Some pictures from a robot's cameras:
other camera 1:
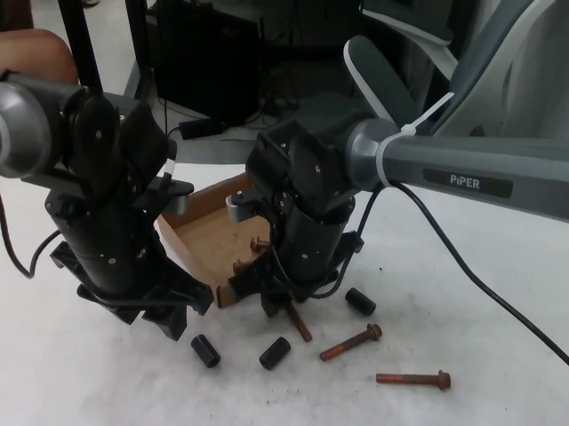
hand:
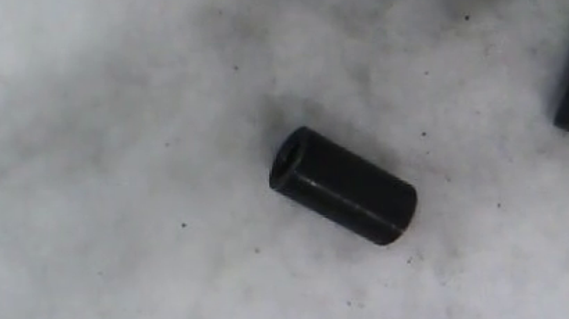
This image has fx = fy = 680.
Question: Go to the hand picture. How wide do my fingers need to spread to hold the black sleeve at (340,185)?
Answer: 1.7 centimetres wide.

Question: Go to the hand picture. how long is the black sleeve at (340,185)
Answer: About 3.6 centimetres, I think.

